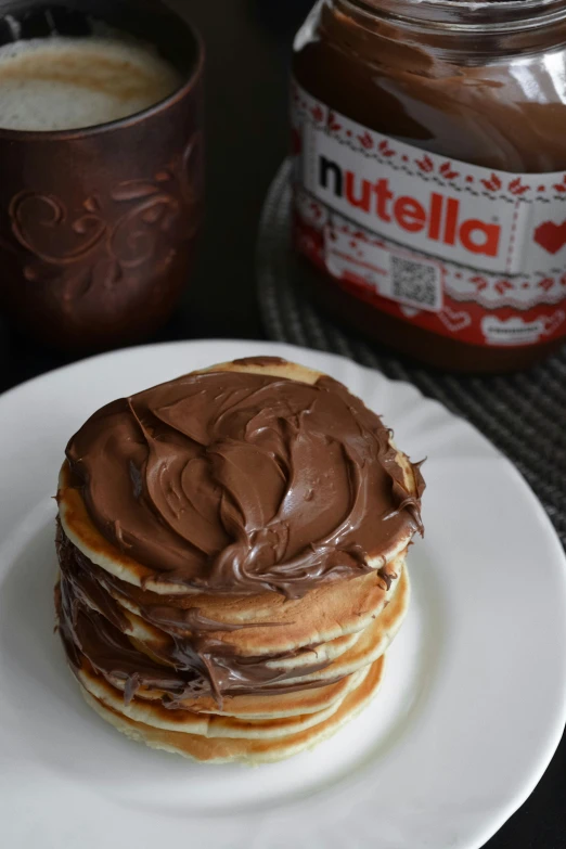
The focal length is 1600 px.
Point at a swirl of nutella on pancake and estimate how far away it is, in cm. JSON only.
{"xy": [245, 481], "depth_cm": 41.6}
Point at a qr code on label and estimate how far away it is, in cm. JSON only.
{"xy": [415, 283], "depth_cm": 53.3}
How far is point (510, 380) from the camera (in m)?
0.56
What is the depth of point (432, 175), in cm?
49.9
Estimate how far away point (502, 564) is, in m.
0.47
